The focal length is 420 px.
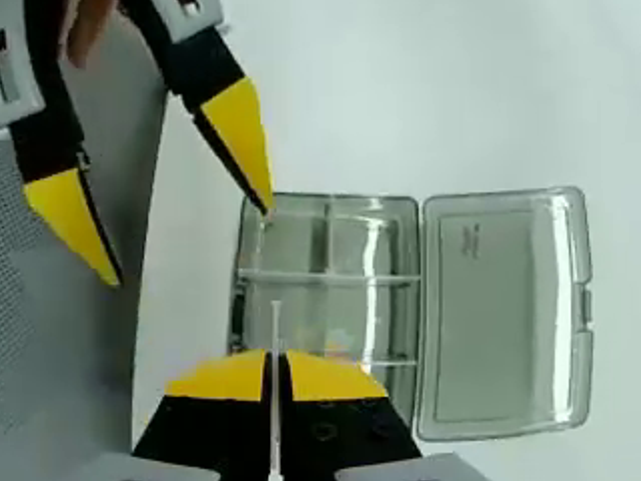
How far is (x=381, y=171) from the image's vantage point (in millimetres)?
328

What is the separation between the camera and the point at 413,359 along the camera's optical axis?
0.850 ft

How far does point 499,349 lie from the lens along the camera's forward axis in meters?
0.26

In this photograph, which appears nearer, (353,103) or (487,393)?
(487,393)

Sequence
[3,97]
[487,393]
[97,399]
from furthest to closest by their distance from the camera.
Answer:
[97,399] > [487,393] > [3,97]

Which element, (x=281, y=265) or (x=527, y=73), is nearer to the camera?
(x=281, y=265)

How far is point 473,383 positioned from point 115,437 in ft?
0.90

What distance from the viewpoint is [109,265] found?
0.443 feet

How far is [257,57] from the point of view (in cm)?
34.4

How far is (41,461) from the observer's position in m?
0.24

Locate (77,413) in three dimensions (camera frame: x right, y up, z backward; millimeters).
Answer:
(-182, -147, -275)

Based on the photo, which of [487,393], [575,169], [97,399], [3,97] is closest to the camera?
[3,97]

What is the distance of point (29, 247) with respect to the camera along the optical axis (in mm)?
246

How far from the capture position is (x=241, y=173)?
14.7 cm

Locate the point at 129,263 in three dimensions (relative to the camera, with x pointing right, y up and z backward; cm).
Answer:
(-15.4, -2.3, -32.0)

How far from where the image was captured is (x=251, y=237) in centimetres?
31.1

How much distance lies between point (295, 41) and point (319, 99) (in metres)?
0.07

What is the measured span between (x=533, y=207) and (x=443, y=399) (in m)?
0.14

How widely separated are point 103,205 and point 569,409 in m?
0.38

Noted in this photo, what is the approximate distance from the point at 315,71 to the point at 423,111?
100 mm

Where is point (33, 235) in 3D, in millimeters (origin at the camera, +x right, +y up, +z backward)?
(-200, -4, -249)

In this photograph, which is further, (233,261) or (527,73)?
(527,73)
